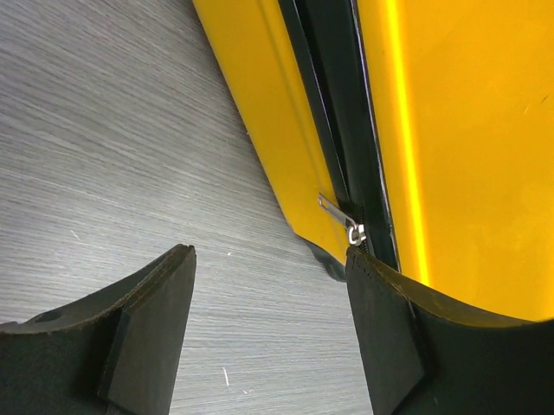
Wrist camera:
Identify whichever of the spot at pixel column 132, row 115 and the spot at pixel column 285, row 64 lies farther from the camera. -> The spot at pixel column 132, row 115 lies farther out.
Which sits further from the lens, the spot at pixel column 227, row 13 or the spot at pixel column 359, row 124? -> The spot at pixel column 227, row 13 is farther.
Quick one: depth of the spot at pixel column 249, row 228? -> Maybe 298 millimeters.
